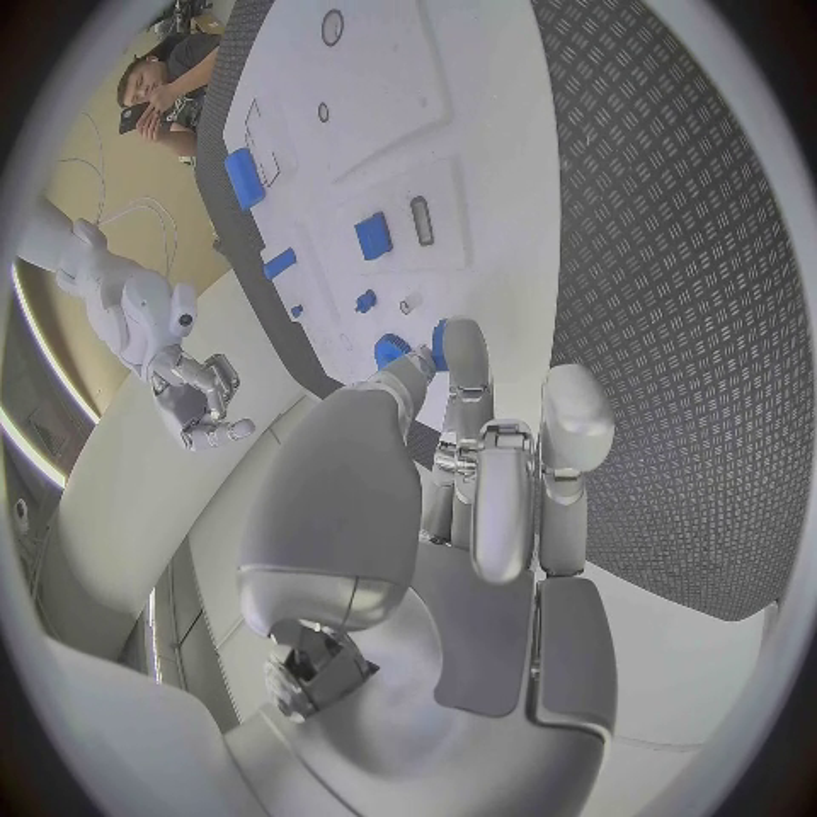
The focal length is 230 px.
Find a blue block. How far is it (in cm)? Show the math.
Position in the image: (373, 234)
Edge pixels: (368, 217), (379, 255)
Span in the image = √((379 − 368)² + (255 − 217)²) = 40 px
Real span ≈ 2.2 cm
Distance from the camera = focal length × real span ÷ span in the image = 230 × 2.2 ÷ 40 = 12.7 cm
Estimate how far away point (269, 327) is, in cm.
52.8
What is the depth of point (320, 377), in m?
0.487
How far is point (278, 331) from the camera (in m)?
0.496
